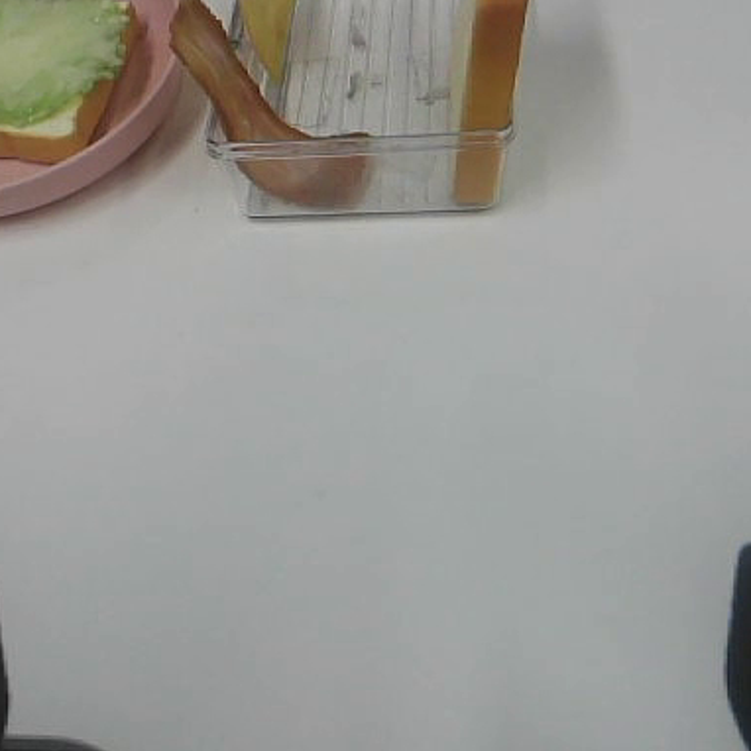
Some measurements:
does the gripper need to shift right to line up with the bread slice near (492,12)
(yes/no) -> yes
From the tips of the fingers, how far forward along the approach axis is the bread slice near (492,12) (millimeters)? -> 285
